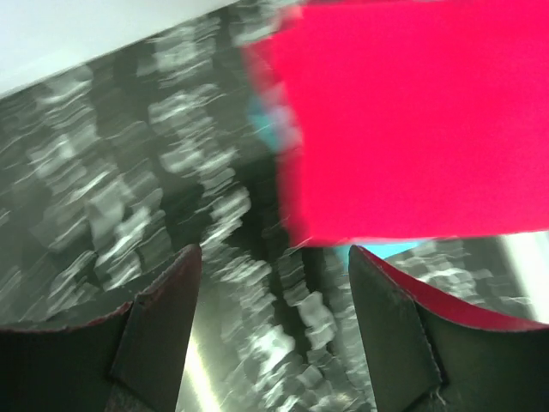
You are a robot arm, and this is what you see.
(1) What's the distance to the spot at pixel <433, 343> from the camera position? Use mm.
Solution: 70mm
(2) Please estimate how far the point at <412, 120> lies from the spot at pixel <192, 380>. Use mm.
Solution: 340mm
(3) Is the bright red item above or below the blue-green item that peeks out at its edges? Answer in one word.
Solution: Above
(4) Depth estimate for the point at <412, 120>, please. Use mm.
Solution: 308mm
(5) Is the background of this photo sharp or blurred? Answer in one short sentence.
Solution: The background is blurred, with streaks that look like motion blur.
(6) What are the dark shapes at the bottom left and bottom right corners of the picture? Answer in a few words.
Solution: The gripper's two fingers
